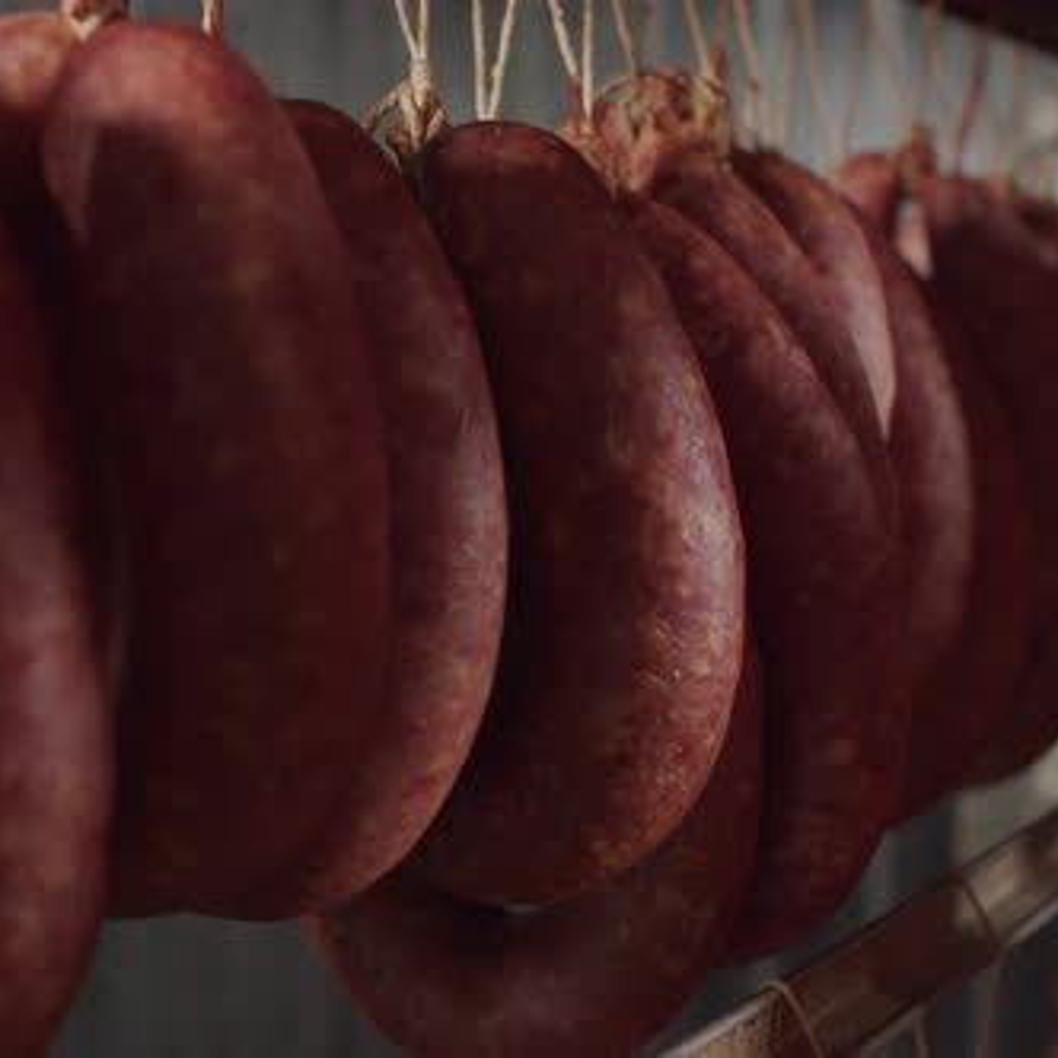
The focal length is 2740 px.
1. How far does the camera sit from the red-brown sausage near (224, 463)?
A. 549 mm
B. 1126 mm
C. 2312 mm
A.
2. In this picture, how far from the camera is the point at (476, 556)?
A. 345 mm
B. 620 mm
B.
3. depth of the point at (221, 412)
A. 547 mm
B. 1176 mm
A.
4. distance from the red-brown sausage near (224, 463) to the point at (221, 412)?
10 mm
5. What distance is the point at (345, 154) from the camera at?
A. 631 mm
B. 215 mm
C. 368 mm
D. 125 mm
A.
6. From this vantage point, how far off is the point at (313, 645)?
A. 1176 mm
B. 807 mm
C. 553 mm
C.
